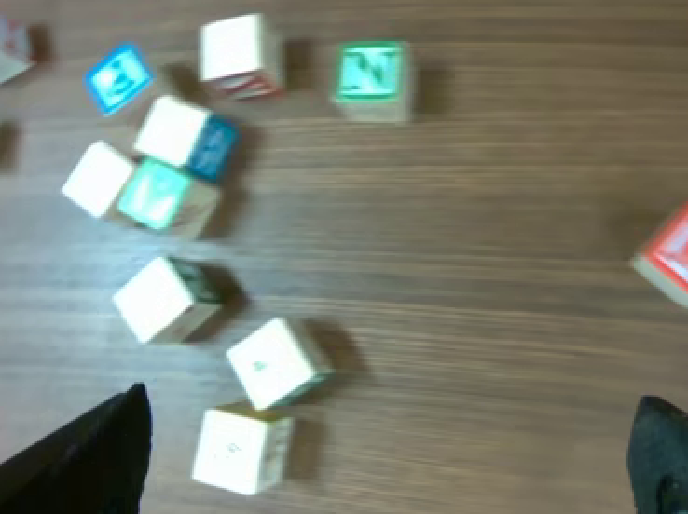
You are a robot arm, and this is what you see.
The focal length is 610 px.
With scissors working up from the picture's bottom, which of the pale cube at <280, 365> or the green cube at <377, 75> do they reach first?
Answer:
the pale cube
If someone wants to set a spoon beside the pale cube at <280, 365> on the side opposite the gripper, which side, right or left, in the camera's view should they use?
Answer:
left
